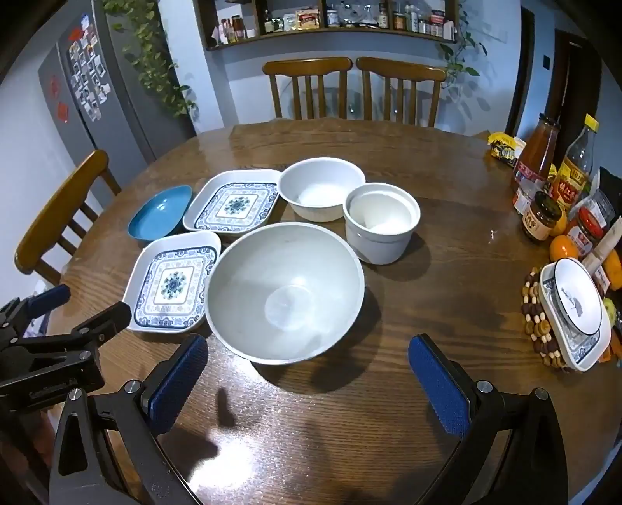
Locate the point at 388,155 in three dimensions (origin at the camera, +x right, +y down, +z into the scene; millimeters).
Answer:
(155, -215, 412)

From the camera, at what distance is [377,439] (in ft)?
0.53

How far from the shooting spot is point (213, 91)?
3.347 ft

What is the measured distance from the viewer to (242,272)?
0.24 m

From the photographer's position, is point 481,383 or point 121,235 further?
point 121,235

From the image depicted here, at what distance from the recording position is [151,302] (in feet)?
0.87

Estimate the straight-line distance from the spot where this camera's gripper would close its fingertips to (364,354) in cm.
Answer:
10.8

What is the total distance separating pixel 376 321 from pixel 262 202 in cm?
23.9

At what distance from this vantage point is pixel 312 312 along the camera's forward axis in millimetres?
241

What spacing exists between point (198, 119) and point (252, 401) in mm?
1567

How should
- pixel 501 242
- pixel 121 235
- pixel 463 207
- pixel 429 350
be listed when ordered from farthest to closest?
1. pixel 121 235
2. pixel 463 207
3. pixel 501 242
4. pixel 429 350

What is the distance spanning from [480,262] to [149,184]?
67.5cm

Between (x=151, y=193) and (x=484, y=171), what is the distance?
2.374ft

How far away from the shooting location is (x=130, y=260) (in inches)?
12.56

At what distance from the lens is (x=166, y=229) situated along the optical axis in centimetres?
34.0

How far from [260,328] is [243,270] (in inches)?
2.41

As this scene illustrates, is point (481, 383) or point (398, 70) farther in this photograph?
point (398, 70)

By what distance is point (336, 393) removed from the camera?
0.19 m

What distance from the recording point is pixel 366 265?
0.27m

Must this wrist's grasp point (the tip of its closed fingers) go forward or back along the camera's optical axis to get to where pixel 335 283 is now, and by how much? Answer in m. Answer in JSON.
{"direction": "forward", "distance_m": 0.100}

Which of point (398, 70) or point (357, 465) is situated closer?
point (357, 465)

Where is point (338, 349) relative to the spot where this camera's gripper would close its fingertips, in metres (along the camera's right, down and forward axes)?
(0.027, 0.043, 0.088)

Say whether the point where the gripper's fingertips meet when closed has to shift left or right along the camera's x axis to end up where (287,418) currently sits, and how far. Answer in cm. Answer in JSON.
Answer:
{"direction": "left", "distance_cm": 2.0}

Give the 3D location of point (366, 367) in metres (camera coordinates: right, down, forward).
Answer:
(0.054, 0.094, 0.204)

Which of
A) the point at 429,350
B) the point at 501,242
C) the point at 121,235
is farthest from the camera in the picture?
the point at 121,235

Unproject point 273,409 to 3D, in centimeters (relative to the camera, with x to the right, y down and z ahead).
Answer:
(-3.2, 13.0, 18.8)

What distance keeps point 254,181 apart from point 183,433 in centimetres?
38.6
